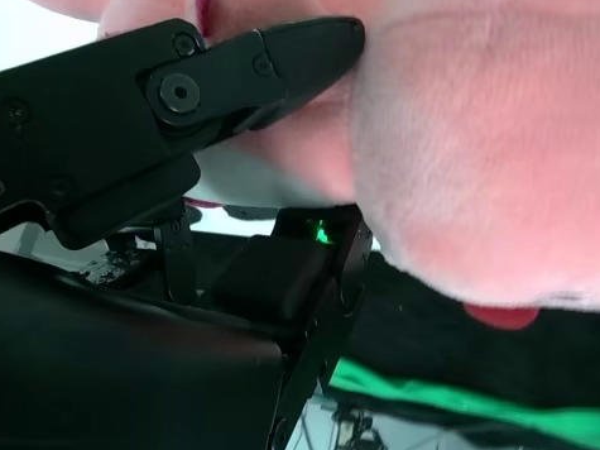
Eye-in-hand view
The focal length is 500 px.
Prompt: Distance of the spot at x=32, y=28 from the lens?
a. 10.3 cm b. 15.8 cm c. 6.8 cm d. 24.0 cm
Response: d.

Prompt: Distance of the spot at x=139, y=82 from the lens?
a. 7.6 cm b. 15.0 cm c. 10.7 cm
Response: a.

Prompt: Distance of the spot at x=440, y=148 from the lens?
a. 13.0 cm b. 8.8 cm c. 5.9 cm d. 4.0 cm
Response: b.

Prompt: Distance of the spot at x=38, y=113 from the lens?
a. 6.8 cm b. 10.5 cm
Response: a.

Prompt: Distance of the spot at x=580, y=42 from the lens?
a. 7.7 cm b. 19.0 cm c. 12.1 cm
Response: a.

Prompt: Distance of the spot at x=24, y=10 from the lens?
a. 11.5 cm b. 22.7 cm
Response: b.

